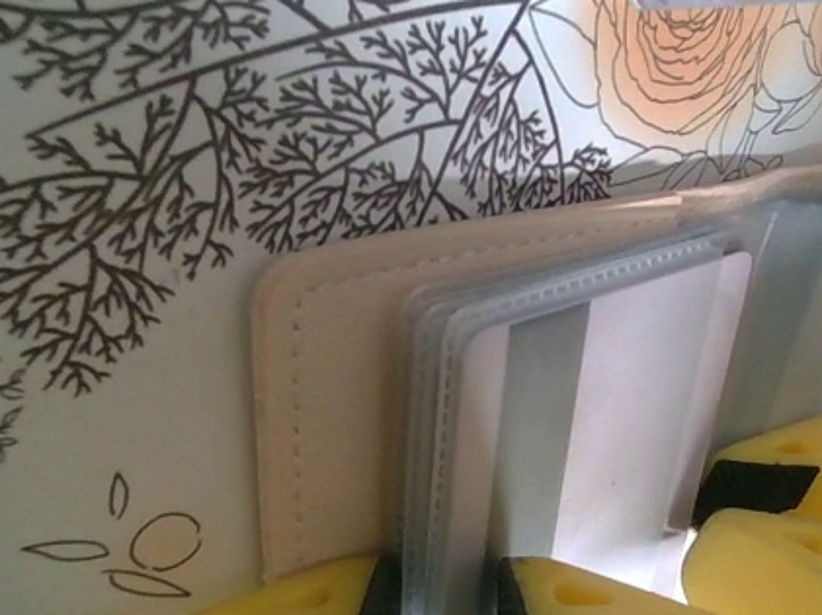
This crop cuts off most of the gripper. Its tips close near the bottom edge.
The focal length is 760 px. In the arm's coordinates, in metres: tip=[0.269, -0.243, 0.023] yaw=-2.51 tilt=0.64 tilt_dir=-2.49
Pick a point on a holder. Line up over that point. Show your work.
Holder: at (325, 409)
Where the gripper would land: (446, 589)
Offset right in the picture ~ -0.011 m
Offset up in the picture ~ 0.028 m
Picture right, in the arm's axes = (cos(yaw), sin(yaw)) = (cos(-2.51), sin(-2.51)) = (-0.807, -0.590)
Picture up, in the arm's axes = (-sin(yaw), cos(yaw)) = (0.590, -0.807)
Move = offset right * picture right + offset up * picture up = -0.011 * (-0.807, -0.590) + 0.028 * (0.590, -0.807) = (0.025, -0.016) m
Target = tip + move = (0.269, -0.243) + (0.025, -0.016) = (0.294, -0.259) m
Length of the move = sqrt(0.025**2 + (-0.016)**2) = 0.030 m
Already lined up (within 0.02 m)? 0.030 >= 0.02, so no
